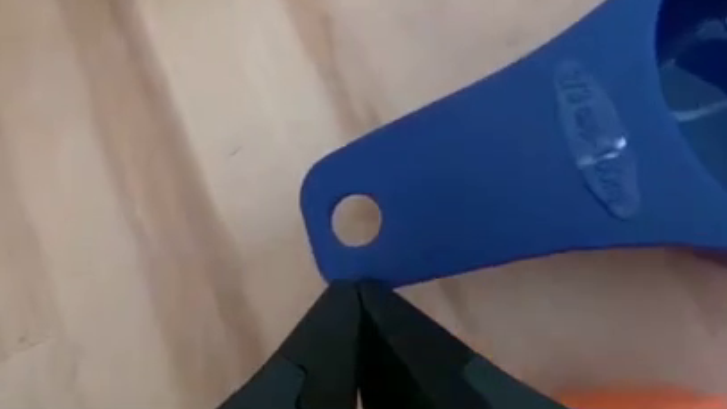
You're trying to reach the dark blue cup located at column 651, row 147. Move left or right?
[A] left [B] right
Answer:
[B] right
